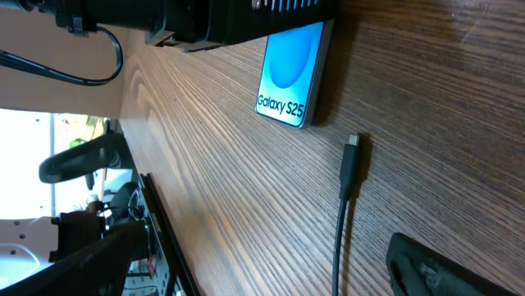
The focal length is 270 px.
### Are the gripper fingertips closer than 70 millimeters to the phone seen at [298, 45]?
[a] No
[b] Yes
a

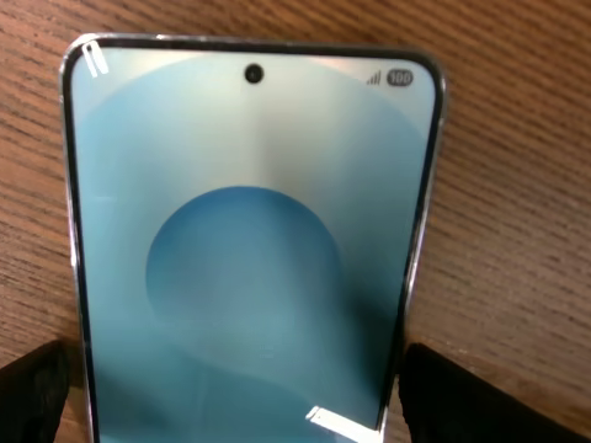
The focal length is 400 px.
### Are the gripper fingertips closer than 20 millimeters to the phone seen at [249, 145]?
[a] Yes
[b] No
b

